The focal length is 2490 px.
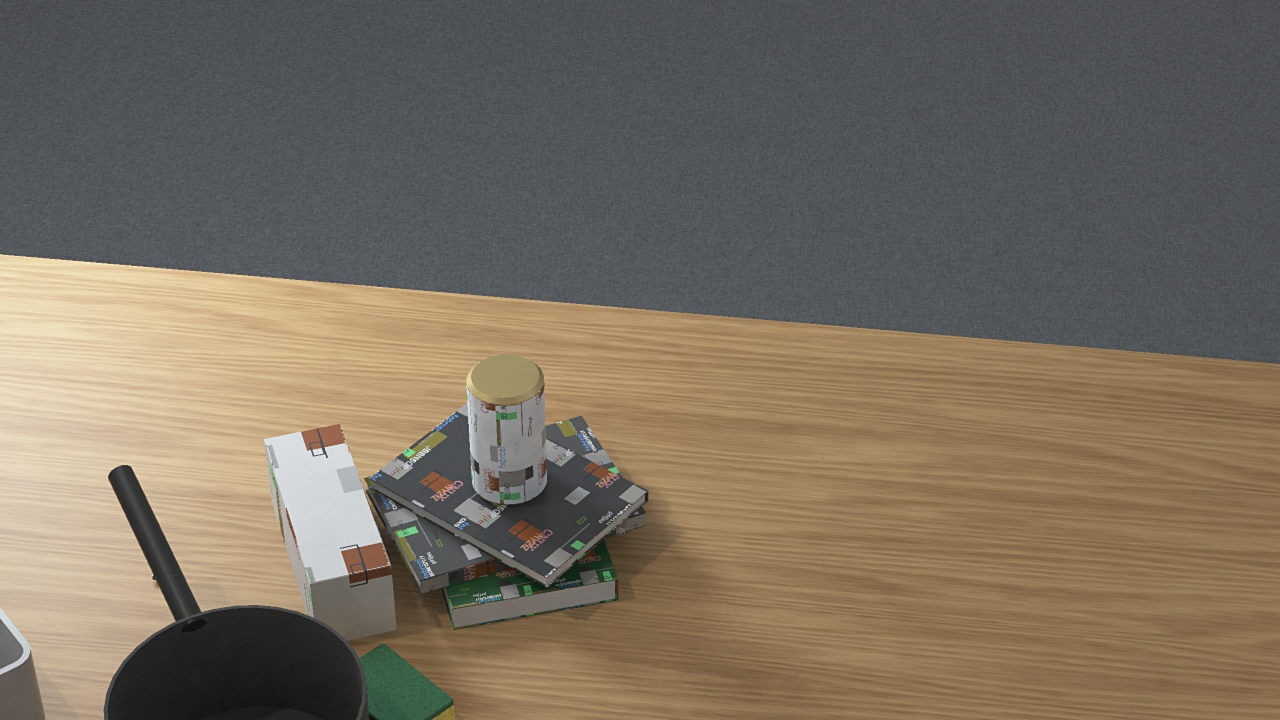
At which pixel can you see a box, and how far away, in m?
(330, 532), 2.104 m

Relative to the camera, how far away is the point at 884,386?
93.49 inches

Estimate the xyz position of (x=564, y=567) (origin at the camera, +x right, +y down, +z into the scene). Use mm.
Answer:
(-64, 177, 2116)

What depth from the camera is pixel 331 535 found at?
2.101 meters

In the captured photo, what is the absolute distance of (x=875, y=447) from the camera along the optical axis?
2306 millimetres

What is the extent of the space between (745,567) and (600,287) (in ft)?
6.004

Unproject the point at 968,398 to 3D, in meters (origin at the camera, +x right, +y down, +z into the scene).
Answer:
(0.312, 0.037, 2.361)

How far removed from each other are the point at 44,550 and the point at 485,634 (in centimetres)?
40.8

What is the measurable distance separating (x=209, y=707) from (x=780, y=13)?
283.0cm

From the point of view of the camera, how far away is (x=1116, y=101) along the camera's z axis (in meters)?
4.403

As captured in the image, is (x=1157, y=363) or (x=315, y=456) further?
(x=1157, y=363)

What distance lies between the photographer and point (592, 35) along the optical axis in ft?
15.005

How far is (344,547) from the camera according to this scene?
2.090 meters

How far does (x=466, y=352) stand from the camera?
241.4cm

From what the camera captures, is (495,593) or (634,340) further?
(634,340)

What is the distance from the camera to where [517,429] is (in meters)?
2.106

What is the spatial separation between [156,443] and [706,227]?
6.253 feet
